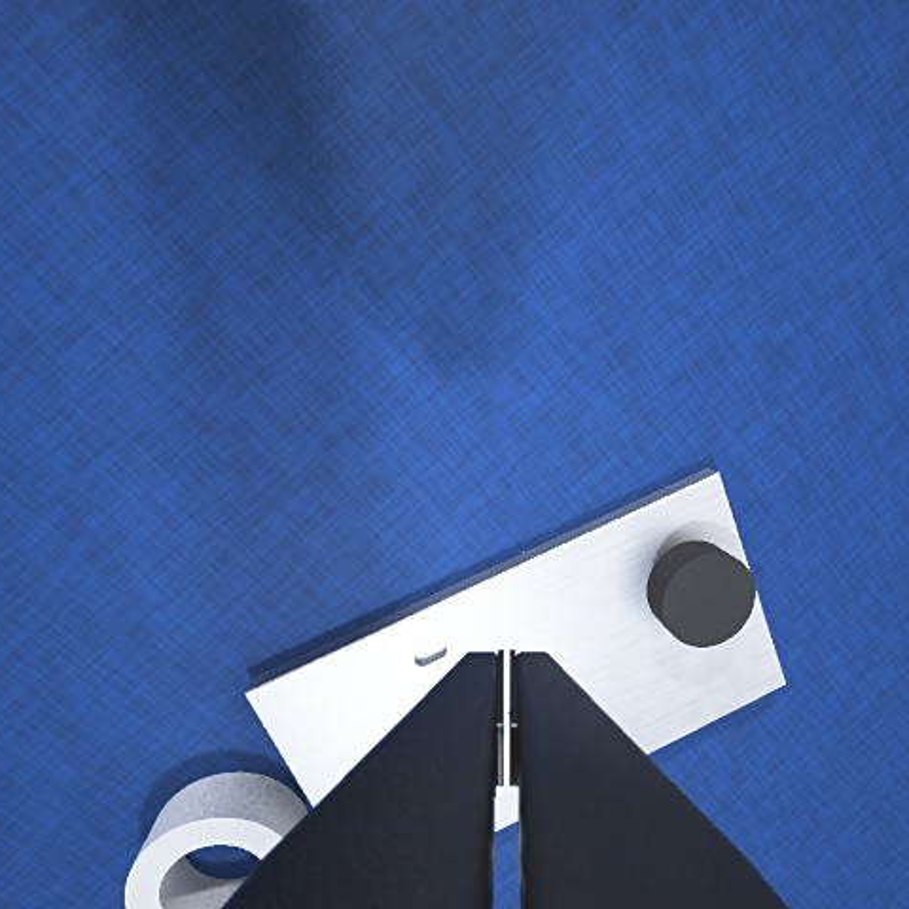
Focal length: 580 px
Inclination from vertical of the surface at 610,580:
90°
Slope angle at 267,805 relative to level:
90°
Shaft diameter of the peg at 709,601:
3 centimeters
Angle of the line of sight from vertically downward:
12°
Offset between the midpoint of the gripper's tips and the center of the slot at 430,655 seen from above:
4 centimeters
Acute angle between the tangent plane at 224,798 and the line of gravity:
0°
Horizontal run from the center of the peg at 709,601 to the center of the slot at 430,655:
9 centimeters
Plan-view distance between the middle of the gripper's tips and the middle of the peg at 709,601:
8 centimeters
